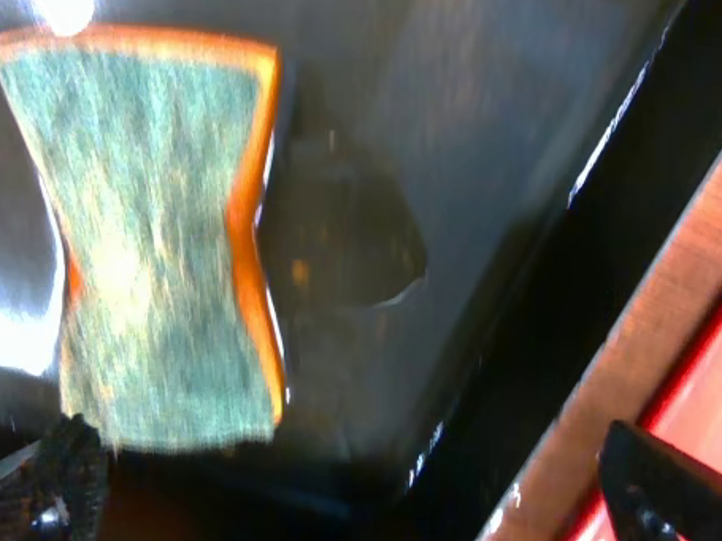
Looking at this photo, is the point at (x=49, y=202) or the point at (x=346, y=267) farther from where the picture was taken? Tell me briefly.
The point at (x=346, y=267), I'd say.

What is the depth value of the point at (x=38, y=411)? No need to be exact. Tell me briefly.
The camera is 0.14 metres from the point at (x=38, y=411).

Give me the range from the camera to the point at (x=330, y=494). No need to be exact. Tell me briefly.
Approximately 0.17 metres.

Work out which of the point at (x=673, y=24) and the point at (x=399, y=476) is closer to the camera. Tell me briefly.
The point at (x=673, y=24).

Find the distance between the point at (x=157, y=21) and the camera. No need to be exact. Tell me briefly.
It's 0.12 metres away.

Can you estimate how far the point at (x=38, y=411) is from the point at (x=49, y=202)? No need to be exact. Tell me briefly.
I'd say 0.06 metres.

